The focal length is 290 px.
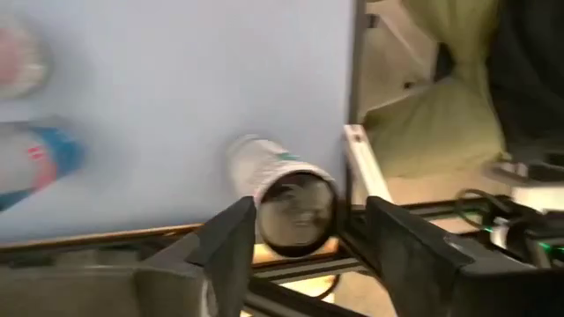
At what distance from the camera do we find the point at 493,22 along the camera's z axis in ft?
1.343

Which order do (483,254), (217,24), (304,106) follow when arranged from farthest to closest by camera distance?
(304,106) → (217,24) → (483,254)

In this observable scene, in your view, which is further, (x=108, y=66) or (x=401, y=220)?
(x=108, y=66)

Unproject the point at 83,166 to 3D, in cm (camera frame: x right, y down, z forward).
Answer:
(-17.7, 0.4, 24.8)

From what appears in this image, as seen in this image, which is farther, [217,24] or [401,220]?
[217,24]

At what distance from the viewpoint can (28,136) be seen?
0.691ft

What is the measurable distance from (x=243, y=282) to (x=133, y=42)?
0.797 feet

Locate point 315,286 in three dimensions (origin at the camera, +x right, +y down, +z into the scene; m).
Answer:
(0.037, 0.145, 0.331)

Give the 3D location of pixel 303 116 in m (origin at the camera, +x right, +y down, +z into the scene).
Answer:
(0.021, -0.051, 0.320)

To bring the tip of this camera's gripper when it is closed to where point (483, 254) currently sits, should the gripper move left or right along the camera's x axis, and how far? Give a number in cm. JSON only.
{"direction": "right", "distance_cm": 3.4}

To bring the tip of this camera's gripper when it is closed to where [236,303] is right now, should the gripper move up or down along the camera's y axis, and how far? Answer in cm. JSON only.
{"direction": "down", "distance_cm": 2.2}

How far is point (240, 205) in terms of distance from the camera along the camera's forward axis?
0.097 m

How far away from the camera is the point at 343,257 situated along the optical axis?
1.045ft

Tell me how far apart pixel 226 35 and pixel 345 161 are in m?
0.185

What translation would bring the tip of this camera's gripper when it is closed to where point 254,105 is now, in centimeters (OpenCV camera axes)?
(-4.2, -7.8, 18.7)

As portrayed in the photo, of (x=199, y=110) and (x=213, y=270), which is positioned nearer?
(x=213, y=270)

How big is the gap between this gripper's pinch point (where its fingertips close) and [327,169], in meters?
0.235

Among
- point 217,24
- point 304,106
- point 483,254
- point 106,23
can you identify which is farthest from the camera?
point 304,106

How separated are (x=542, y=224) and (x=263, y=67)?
1.203ft

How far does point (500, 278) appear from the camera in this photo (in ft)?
0.159

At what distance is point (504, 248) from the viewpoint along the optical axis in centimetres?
34.9

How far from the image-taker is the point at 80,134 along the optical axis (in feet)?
0.799

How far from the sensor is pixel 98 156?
0.252 meters

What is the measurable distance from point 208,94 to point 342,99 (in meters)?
0.153

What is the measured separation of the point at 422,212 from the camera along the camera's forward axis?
1.263 feet

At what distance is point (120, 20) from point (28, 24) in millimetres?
63

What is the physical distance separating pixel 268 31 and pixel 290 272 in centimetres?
26.0
